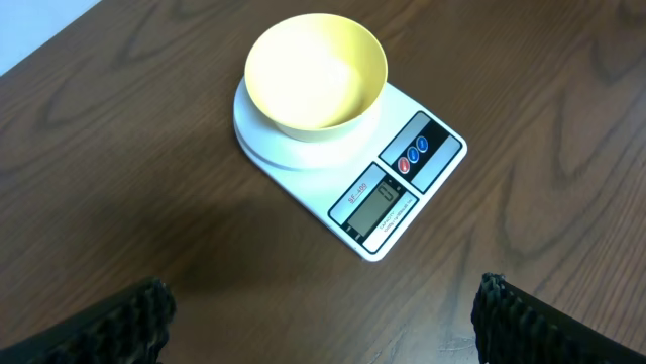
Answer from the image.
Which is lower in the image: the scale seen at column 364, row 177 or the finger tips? In the image, the finger tips appear lower than the scale seen at column 364, row 177.
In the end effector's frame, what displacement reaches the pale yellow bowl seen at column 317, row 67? The gripper should go 0.3 inches to the left, 1.3 inches up and 10.3 inches forward.
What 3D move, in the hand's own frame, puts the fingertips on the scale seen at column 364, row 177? In the end effector's own frame, reaching the scale seen at column 364, row 177 takes a move of 1.4 inches to the right, 2.2 inches down and 8.0 inches forward.
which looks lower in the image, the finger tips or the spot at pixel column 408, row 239 In the image, the finger tips appear lower than the spot at pixel column 408, row 239.
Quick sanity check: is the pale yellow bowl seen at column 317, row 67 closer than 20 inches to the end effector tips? Yes.
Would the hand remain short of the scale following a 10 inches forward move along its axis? No.
